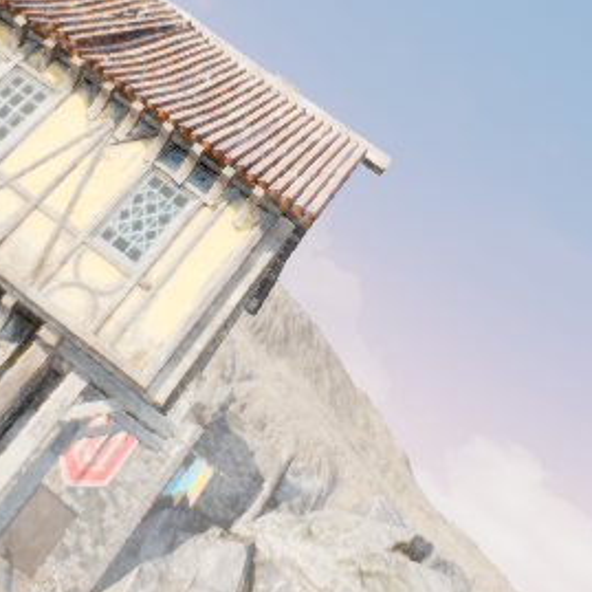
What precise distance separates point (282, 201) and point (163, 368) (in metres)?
2.63

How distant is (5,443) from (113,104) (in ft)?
18.1

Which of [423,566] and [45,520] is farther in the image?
[423,566]

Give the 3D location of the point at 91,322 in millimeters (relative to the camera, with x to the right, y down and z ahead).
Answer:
(-2566, 279, 8711)

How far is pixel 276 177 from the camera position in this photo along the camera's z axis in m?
9.59

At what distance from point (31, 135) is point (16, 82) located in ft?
2.87

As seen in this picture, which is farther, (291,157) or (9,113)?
(291,157)

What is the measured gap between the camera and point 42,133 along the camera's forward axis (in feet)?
30.1

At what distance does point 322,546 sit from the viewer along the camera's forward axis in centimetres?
4537

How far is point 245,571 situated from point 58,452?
3564 centimetres

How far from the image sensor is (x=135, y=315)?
8825 mm

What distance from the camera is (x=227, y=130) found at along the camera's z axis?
1000cm

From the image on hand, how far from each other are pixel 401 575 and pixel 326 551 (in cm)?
543

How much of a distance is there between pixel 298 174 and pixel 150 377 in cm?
361

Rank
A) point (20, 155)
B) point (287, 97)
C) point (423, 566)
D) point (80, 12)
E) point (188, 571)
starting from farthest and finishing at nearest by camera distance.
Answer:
point (423, 566), point (188, 571), point (287, 97), point (80, 12), point (20, 155)

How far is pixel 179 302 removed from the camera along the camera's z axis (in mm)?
9036

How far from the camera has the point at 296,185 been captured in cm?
979

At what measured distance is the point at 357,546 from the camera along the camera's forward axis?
46.6 m

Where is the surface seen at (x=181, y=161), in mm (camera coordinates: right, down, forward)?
(-1616, -1907, 9542)

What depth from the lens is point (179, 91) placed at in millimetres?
10425

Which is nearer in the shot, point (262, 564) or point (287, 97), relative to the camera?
point (287, 97)

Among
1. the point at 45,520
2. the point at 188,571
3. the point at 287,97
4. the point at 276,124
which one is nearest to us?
the point at 276,124

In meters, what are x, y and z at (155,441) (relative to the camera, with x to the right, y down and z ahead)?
(-2.30, 2.23, 11.60)
